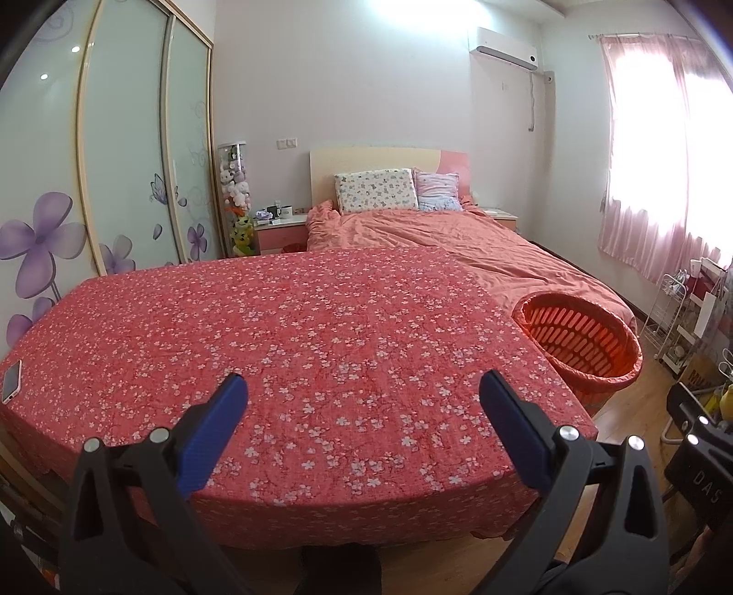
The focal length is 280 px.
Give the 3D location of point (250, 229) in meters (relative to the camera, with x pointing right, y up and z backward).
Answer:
(-0.922, 0.573, -2.106)

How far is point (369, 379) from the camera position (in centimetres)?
29.8

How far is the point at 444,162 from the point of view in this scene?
7.336 ft

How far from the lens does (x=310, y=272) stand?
0.55 metres

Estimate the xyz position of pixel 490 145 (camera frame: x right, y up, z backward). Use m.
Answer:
(1.230, 1.512, -2.262)

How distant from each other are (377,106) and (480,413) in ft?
8.04

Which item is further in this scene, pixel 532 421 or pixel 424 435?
pixel 424 435

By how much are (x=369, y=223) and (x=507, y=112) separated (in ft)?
6.49

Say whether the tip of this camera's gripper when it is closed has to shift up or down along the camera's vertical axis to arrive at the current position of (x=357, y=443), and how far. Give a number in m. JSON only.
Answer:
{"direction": "down", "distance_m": 0.092}

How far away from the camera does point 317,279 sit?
52.0 cm

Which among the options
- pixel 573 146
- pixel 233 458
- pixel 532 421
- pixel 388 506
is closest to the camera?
pixel 532 421

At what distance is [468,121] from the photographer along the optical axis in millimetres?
2130

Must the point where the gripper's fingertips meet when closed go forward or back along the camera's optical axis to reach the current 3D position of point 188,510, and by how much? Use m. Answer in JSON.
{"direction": "back", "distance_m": 0.090}

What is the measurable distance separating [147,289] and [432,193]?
2.17 metres

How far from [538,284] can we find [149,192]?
1958 millimetres

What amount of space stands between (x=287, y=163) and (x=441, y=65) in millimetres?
1686

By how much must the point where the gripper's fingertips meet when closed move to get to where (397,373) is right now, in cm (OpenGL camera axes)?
(3.7, -4.7, -17.6)

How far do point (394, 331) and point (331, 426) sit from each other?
168mm

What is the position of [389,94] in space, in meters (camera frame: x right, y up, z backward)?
(0.212, 1.746, -1.929)

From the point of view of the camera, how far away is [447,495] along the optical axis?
0.18 metres

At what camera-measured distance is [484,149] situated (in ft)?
7.48

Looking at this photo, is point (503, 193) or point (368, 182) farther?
point (503, 193)

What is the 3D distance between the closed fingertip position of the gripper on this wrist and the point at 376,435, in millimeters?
136

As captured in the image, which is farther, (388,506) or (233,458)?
(233,458)

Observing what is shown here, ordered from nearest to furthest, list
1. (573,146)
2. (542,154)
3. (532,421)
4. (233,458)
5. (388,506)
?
(532,421) → (388,506) → (233,458) → (573,146) → (542,154)

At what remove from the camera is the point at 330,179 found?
2.13 meters

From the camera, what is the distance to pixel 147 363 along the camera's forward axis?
296mm
